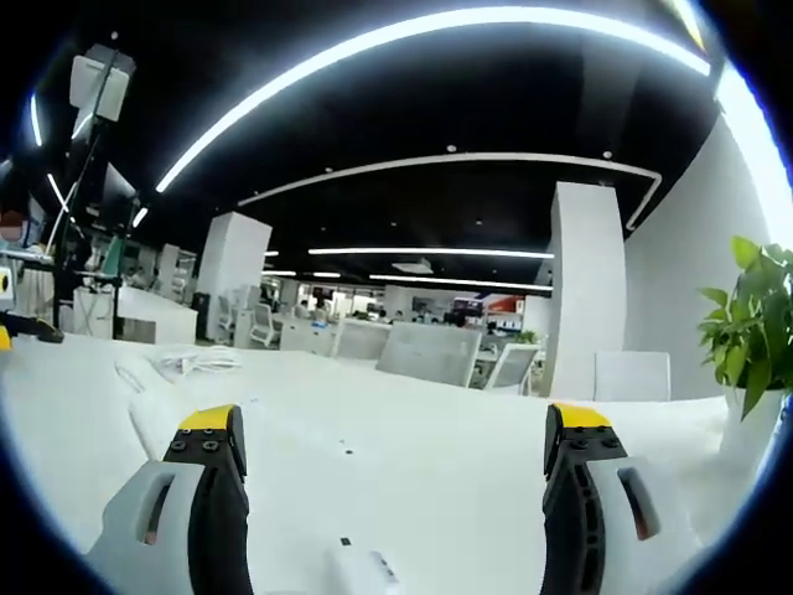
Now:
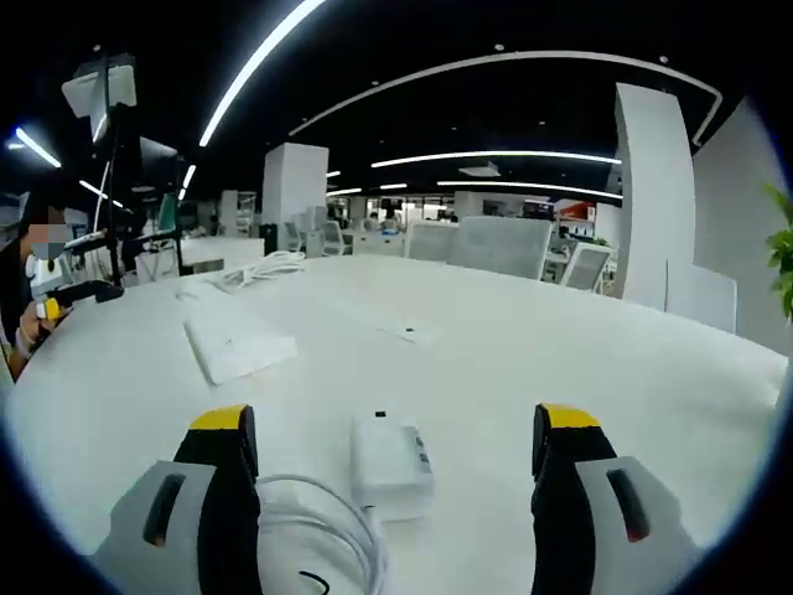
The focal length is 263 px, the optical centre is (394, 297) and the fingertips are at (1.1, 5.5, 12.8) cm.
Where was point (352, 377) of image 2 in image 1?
[304, 500]
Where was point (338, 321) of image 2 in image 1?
[278, 438]
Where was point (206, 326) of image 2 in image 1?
[150, 417]
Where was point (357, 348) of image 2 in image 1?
[302, 471]
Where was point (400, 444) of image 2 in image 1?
[370, 570]
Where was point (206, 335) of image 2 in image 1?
[151, 427]
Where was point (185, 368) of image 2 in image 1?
[132, 459]
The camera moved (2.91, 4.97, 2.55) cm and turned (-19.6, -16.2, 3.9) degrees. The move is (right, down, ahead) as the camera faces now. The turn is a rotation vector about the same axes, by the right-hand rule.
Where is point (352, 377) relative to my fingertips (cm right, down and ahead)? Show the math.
Match in image 1: (304, 500)
Lens distortion: too large to triangulate
Depth ≈ 23.5 cm
Right of the camera ≈ -4.0 cm
Down from the camera ≈ 7.5 cm
Offset = (right, down, depth) − fingertips = (-4.0, 7.5, 23.5) − (1.1, 5.5, 12.8) = (-5.1, 2.0, 10.7) cm
Between the fingers? no
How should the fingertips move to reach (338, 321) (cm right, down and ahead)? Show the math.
Match in image 1: (278, 438)
Lens distortion: too large to triangulate
Depth ≈ 36.7 cm
Right of the camera ≈ -8.0 cm
Down from the camera ≈ 3.4 cm
Offset = (right, down, depth) − fingertips = (-8.0, 3.4, 36.7) − (1.1, 5.5, 12.8) = (-9.1, -2.1, 23.9) cm
Between the fingers? no
